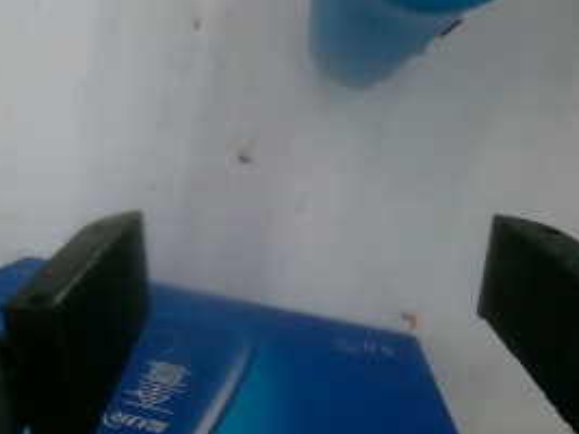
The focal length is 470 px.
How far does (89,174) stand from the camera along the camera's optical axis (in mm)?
272

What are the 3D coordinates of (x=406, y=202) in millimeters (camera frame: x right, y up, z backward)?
(65, 8, -266)

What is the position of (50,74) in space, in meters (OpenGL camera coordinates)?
(-0.136, 0.081, -0.262)

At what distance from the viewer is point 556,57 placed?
0.248 metres

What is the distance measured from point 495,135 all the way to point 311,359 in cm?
15.3

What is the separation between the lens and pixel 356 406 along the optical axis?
0.650ft

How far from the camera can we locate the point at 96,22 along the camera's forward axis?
0.255 m

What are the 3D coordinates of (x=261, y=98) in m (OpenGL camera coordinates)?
(-0.016, 0.065, -0.259)

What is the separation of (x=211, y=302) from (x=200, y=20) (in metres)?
0.156

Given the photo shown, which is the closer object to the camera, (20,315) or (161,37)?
(20,315)

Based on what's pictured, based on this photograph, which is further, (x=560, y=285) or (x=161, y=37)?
(x=161, y=37)

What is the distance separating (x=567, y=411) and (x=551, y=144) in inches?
8.32

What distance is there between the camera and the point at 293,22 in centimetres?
25.0

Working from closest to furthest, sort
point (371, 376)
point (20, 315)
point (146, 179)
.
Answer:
point (20, 315)
point (371, 376)
point (146, 179)

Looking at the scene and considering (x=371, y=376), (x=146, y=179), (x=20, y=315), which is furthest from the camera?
(x=146, y=179)

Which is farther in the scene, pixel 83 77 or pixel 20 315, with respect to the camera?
pixel 83 77

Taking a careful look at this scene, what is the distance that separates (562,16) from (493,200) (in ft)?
0.321

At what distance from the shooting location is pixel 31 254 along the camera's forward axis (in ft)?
0.933

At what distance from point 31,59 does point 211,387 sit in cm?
20.8

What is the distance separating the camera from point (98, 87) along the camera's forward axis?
10.31 inches

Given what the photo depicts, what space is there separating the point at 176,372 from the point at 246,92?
15.0 centimetres

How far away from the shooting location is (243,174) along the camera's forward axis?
267 millimetres

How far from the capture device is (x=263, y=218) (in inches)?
10.71
